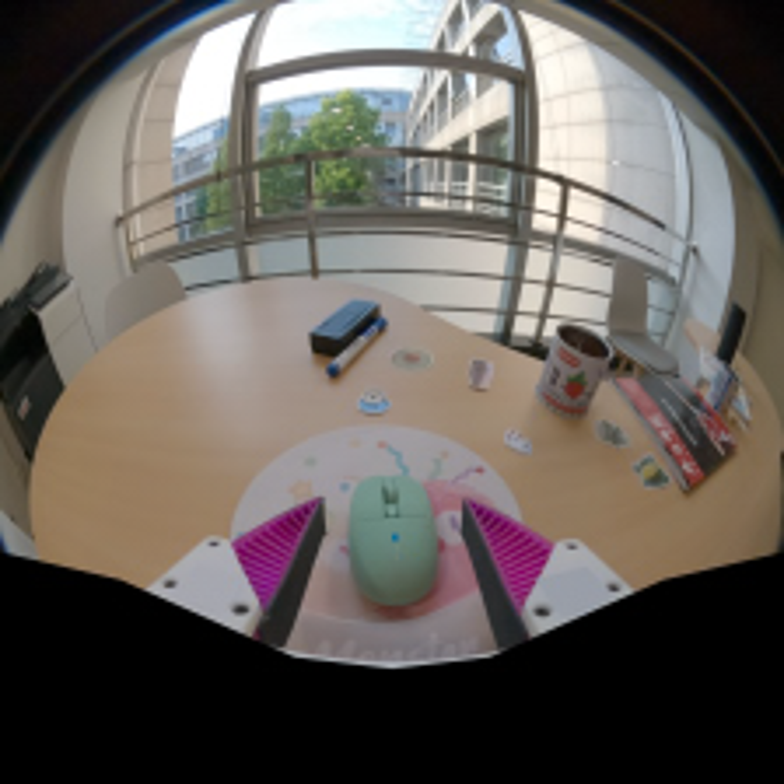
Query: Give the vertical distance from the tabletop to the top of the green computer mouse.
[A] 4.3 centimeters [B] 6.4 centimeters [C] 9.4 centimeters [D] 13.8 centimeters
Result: A
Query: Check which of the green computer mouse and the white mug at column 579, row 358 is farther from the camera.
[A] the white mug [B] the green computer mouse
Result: A
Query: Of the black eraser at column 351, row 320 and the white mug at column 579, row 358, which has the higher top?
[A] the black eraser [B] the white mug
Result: B
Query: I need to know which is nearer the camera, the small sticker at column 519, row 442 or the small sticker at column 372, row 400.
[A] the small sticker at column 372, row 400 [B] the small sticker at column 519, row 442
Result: B
